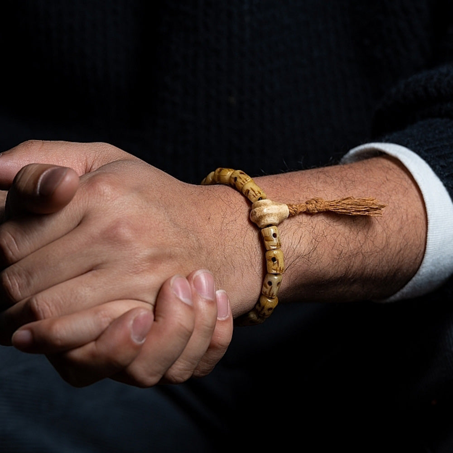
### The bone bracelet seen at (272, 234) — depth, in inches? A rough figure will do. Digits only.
14

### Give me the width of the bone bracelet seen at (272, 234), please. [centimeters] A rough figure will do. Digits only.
6

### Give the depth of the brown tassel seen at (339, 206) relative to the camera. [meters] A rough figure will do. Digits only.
0.39

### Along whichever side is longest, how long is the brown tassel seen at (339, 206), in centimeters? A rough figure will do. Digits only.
5

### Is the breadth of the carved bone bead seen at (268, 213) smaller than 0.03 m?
Yep

